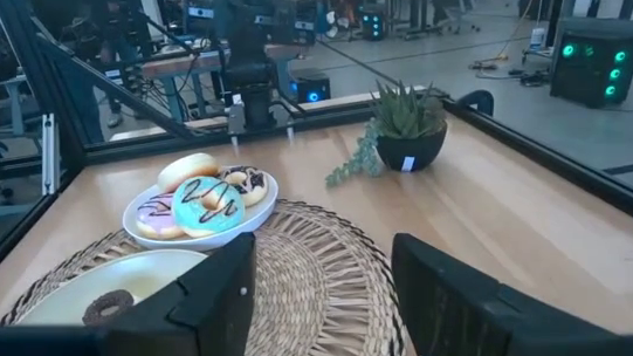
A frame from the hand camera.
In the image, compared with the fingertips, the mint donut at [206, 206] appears higher.
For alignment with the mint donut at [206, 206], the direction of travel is left.
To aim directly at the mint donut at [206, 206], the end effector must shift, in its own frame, down.
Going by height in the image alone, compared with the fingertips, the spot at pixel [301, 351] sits lower.
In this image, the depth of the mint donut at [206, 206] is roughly 43 centimetres.
